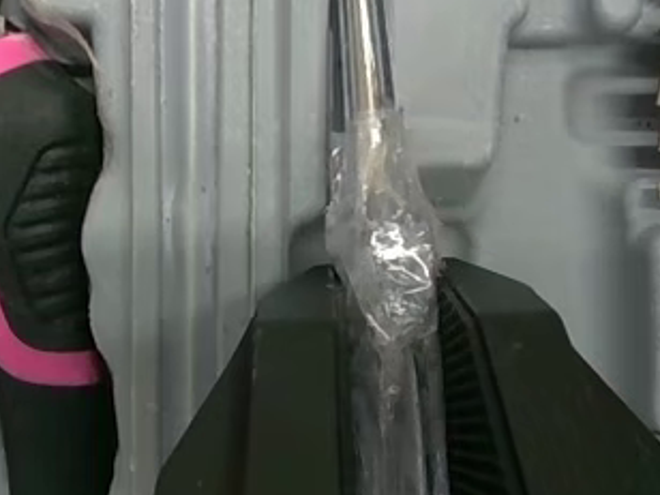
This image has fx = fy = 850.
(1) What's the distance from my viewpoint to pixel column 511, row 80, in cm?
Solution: 11.9cm
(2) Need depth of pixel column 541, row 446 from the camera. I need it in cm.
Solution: 6.6cm
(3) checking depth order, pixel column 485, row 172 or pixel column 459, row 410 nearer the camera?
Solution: pixel column 459, row 410
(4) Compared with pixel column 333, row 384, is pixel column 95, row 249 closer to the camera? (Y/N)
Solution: N
